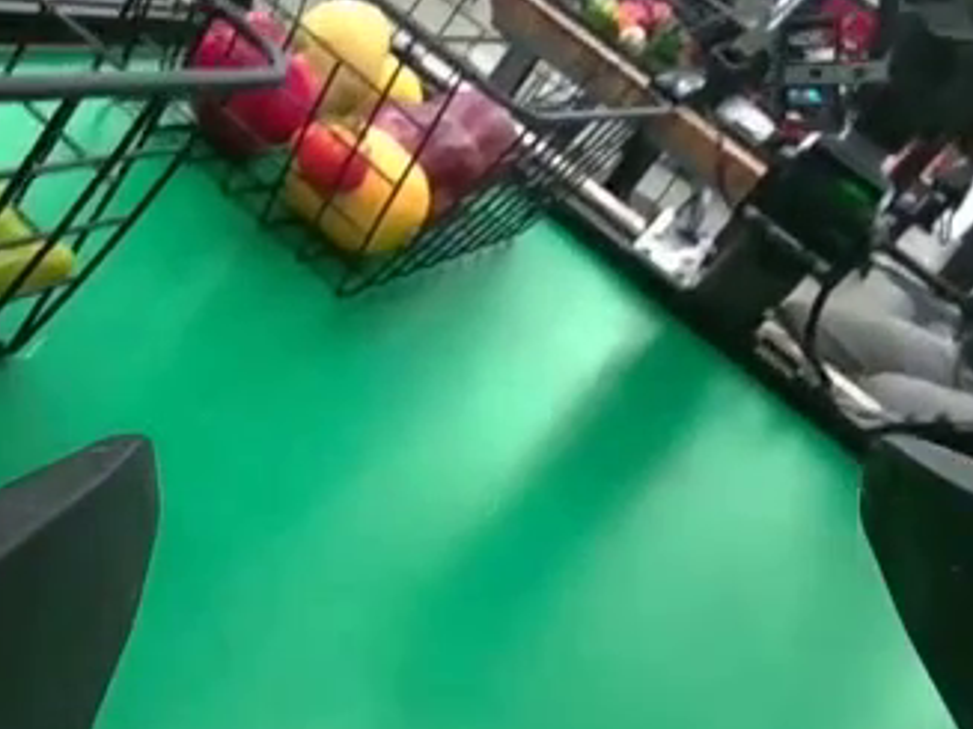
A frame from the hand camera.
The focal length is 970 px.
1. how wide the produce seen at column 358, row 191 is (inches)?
Something like 2.7 inches.
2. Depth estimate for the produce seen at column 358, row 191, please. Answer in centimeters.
The produce seen at column 358, row 191 sits about 44.1 centimeters away.
